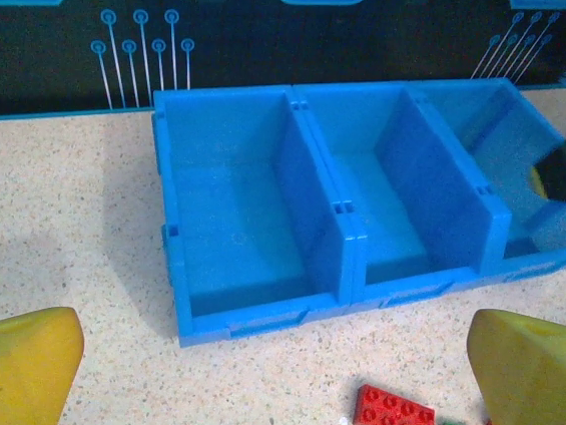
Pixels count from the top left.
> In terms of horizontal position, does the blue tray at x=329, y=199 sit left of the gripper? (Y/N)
N
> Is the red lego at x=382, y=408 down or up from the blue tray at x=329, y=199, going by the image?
down
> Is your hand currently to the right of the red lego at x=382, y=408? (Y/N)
N
